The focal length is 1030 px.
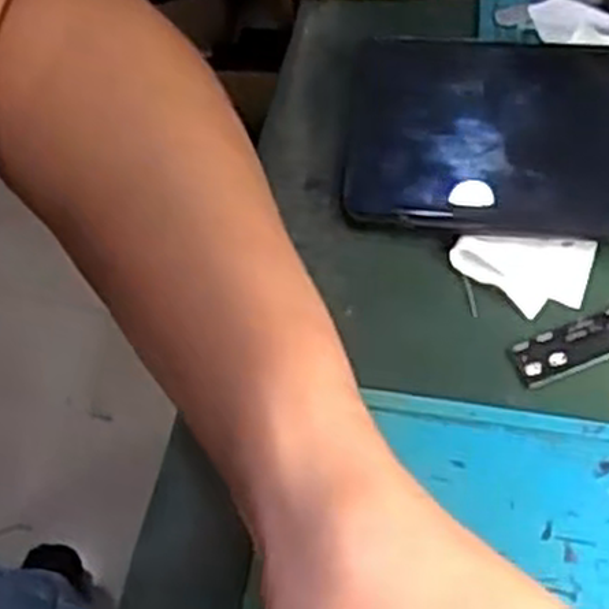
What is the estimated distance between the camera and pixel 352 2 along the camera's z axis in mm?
391

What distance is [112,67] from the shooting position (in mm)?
319

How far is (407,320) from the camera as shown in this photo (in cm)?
33.8

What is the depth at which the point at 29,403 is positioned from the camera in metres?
1.168

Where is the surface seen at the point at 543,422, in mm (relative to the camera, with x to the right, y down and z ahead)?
(75, 37, 316)

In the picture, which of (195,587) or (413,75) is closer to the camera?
(195,587)

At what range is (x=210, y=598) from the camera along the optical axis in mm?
295

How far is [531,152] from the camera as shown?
349 mm

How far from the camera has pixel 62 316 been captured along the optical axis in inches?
46.45

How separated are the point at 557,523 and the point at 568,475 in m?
0.015

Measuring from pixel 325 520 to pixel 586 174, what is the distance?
177 mm

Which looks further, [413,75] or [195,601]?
[413,75]

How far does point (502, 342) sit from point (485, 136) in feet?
0.242

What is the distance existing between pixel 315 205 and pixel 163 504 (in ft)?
0.373

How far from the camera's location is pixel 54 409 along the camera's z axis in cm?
116.2

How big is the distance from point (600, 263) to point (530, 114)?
0.057 m

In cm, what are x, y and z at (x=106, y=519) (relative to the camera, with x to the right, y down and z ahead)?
(-21.1, 23.2, 114.9)

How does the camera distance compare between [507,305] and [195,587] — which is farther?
[507,305]

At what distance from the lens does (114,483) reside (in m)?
1.154

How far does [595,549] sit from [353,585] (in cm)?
11.0

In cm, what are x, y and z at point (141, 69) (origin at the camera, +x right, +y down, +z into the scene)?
(-5.0, -7.3, 32.2)
